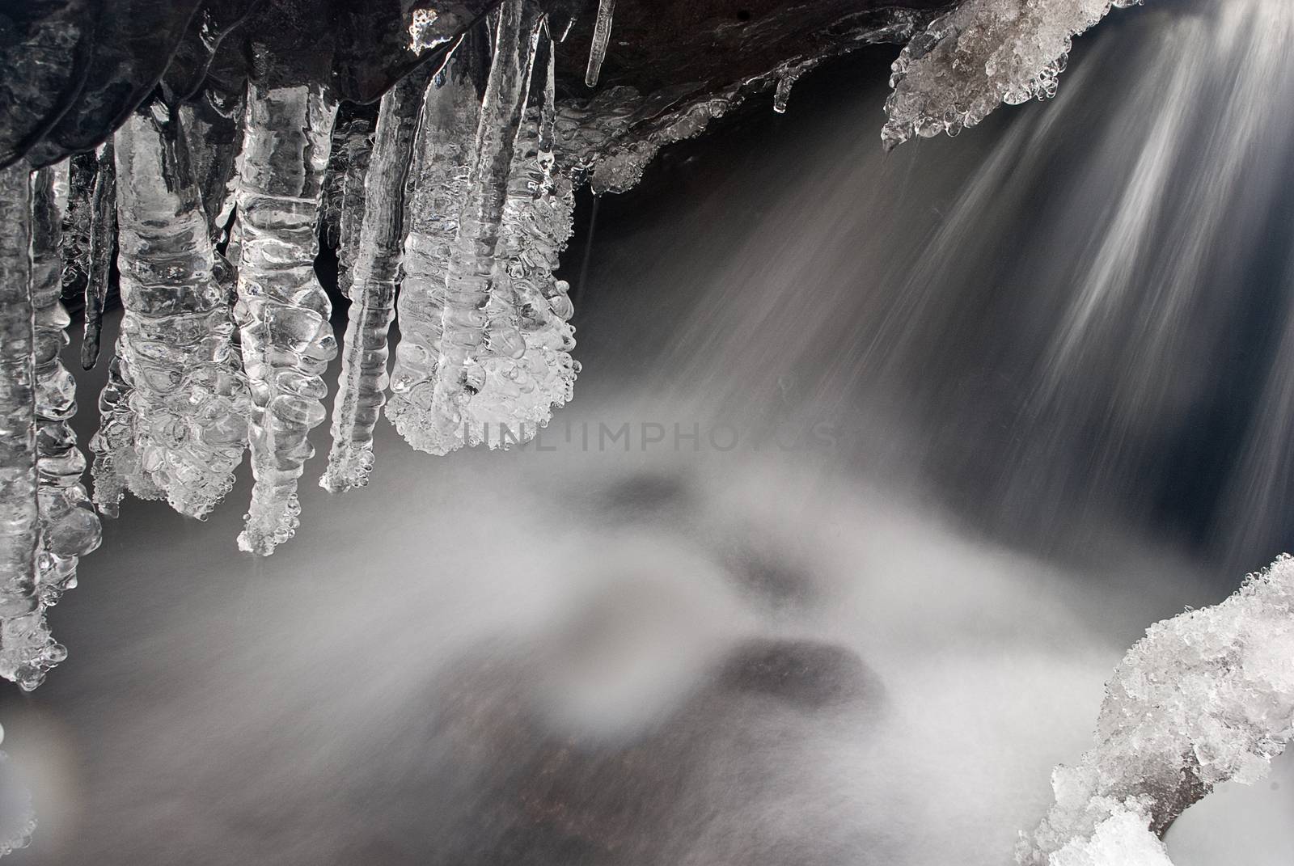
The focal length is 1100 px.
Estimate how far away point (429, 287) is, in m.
0.540
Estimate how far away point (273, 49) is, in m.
0.414
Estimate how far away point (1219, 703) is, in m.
0.545
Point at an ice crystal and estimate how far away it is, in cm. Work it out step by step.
Position in the image: (284, 297)
Opposite edges: (268, 553), (288, 87)
Apparent size = √((288 - 268)² + (553 - 87)²) = 466 px
Actual size ≈ 19.0 cm
Depth = focal length × actual size / apparent size = 1100 × 19.0 / 466 = 44.8 cm
